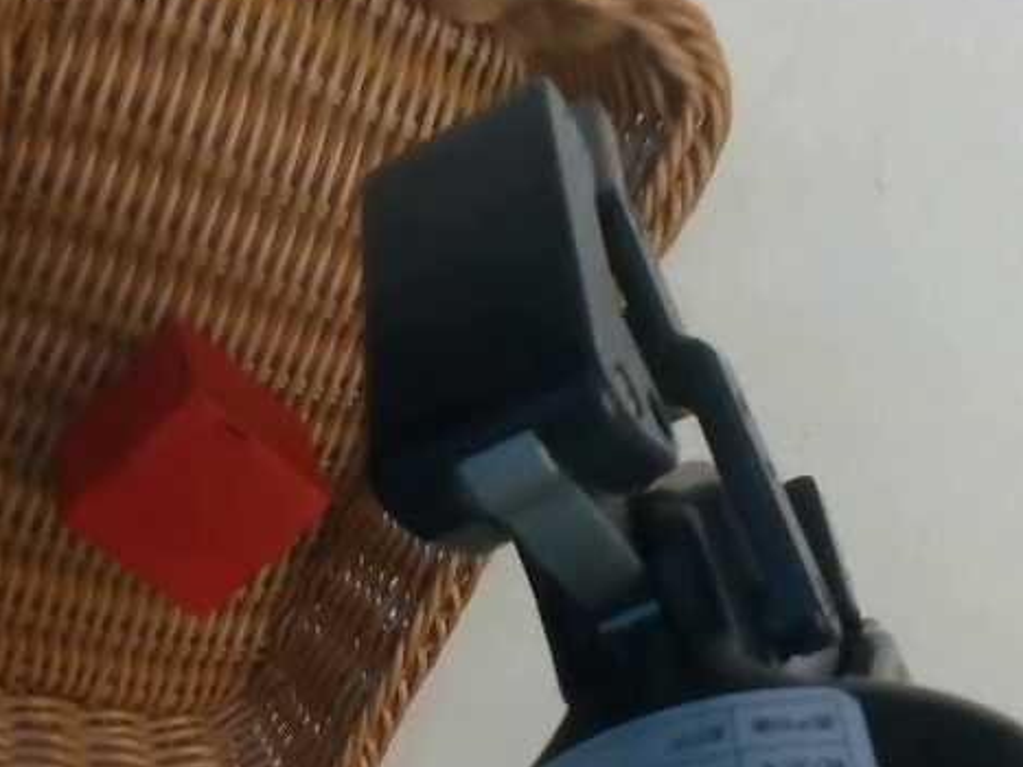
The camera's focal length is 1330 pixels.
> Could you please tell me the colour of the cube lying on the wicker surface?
The cube is red.
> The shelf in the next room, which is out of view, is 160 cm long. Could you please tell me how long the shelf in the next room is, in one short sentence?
The shelf in the next room is 160 cm long.
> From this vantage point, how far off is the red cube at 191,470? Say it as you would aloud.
thirty-four centimetres
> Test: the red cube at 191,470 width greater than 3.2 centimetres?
yes
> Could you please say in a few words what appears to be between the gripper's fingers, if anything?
A dark, box-shaped object
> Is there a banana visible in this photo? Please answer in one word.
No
